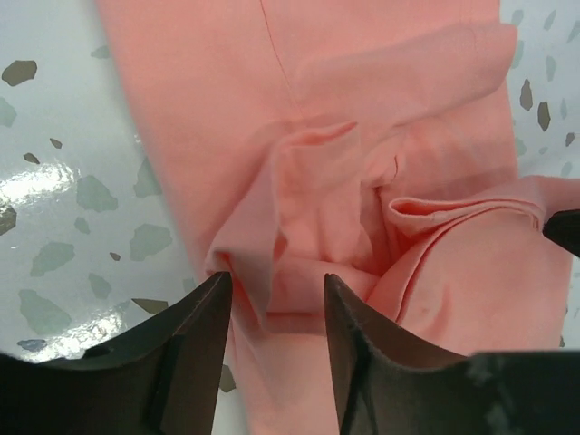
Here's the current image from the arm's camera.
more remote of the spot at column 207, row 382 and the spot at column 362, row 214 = The spot at column 362, row 214
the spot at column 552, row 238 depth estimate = 183 millimetres
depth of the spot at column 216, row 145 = 168 millimetres
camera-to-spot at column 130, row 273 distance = 172 millimetres
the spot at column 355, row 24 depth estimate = 180 millimetres
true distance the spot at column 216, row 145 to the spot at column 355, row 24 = 96 millimetres
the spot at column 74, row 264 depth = 163 millimetres
